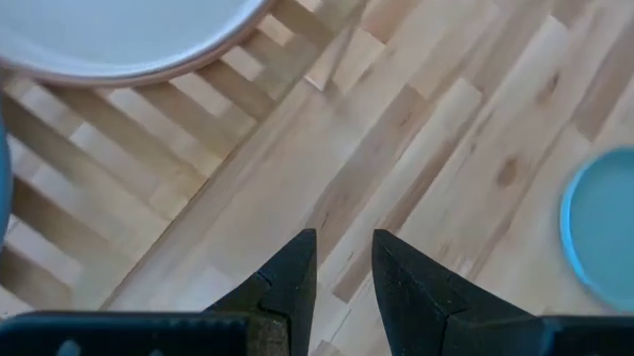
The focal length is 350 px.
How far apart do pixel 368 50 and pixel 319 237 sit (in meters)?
0.21

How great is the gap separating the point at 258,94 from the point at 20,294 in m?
0.15

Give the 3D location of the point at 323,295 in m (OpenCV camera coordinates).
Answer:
(0.007, 0.118, 0.343)

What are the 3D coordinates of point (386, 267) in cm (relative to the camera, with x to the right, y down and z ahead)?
(1.8, 2.3, 8.9)

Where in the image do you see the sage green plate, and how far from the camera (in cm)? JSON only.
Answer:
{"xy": [614, 241], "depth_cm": 39.4}

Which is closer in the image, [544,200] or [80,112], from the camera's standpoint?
[80,112]

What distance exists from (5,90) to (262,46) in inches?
5.06

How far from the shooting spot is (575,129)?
410 millimetres

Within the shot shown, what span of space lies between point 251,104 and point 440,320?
151mm

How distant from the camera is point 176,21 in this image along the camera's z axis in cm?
17.9

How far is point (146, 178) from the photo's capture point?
17.3 centimetres

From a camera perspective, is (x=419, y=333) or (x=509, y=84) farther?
(x=509, y=84)

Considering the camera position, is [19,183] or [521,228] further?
[521,228]

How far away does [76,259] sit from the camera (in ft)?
0.54

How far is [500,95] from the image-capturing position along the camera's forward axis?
401 mm

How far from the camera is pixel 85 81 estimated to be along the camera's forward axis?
163 millimetres

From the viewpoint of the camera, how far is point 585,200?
0.40 metres

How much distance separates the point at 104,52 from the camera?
17.0cm
